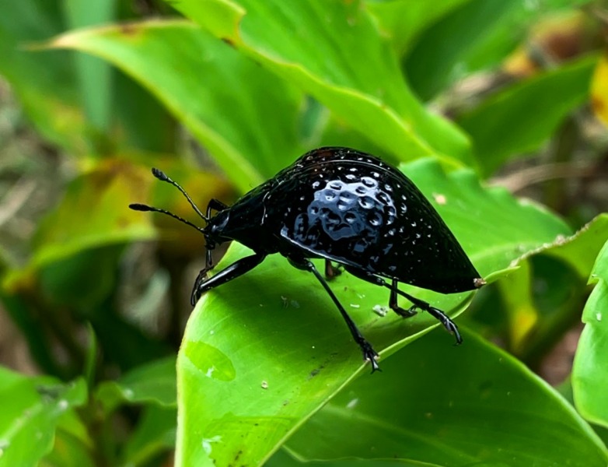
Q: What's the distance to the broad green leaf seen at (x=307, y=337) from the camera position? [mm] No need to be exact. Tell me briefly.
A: Measured from the camera, the broad green leaf seen at (x=307, y=337) is 89 mm away.
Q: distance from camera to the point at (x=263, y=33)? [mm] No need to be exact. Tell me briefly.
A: The distance from the camera to the point at (x=263, y=33) is 114 mm.
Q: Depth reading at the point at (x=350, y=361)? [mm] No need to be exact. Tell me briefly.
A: Measured from the camera, the point at (x=350, y=361) is 86 mm away.
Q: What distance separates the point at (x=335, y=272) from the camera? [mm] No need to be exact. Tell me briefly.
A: The estimated depth of the point at (x=335, y=272) from the camera is 100 mm.
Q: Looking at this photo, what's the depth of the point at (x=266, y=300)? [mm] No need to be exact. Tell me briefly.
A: The point at (x=266, y=300) has a depth from the camera of 92 mm.
